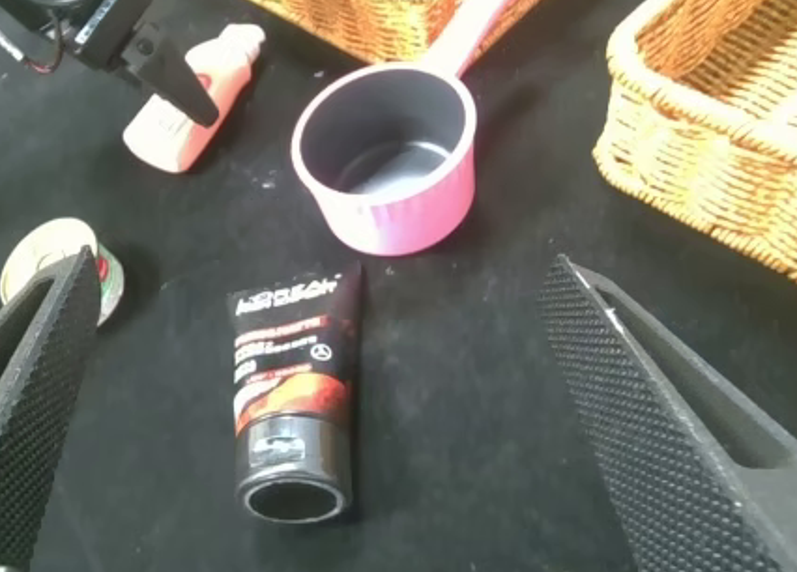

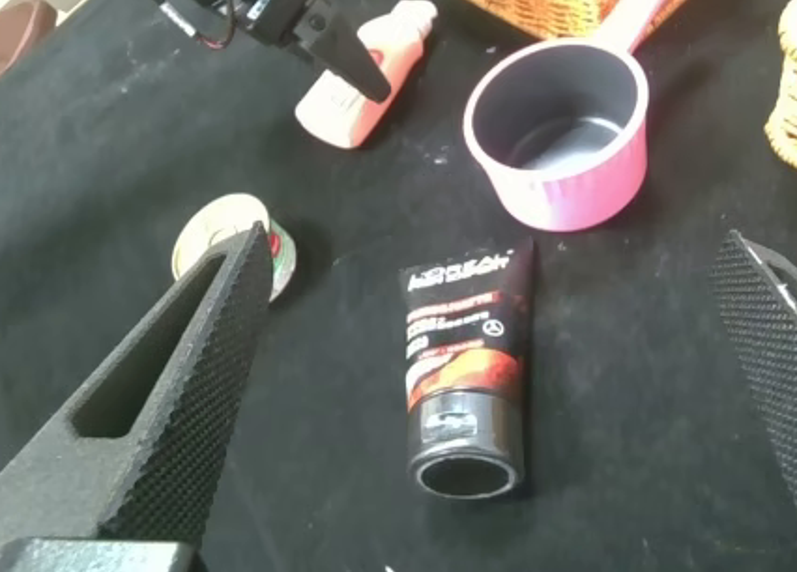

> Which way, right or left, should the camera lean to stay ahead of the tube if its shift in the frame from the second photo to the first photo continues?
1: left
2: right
1
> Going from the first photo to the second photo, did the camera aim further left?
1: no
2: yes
2
